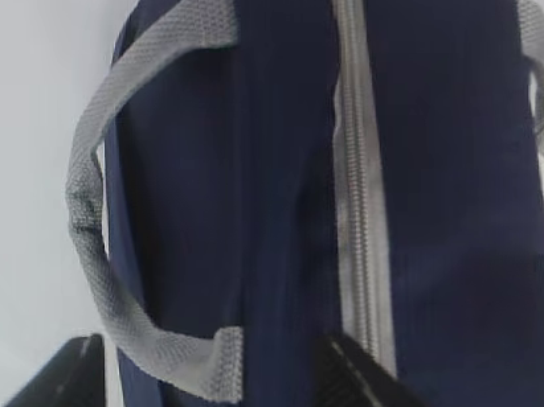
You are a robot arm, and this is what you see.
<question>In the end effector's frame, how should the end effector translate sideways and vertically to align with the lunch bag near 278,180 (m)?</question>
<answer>It's 0.014 m right and 0.031 m up.</answer>
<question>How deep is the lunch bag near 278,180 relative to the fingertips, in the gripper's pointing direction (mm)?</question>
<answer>It's 24 mm.</answer>
